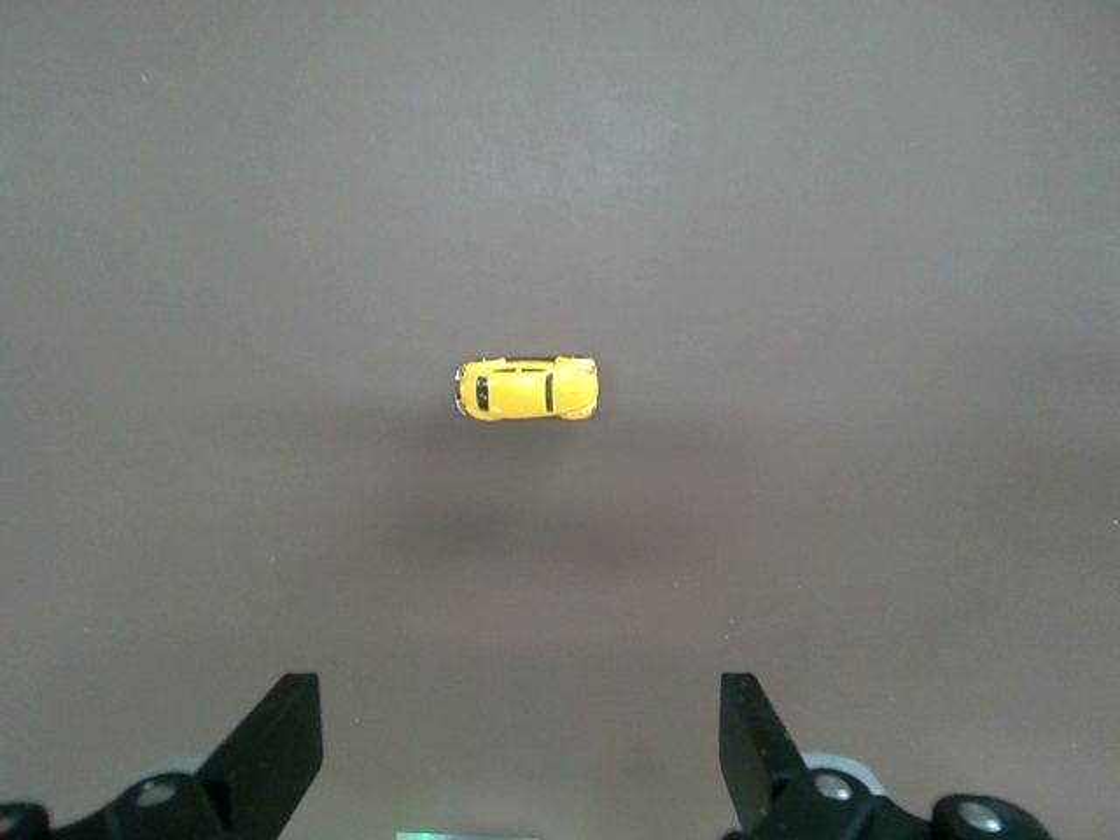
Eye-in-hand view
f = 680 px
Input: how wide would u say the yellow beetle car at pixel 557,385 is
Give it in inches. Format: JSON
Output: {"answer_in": 1.8}
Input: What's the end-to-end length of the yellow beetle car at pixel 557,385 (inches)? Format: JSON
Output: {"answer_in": 4.3}
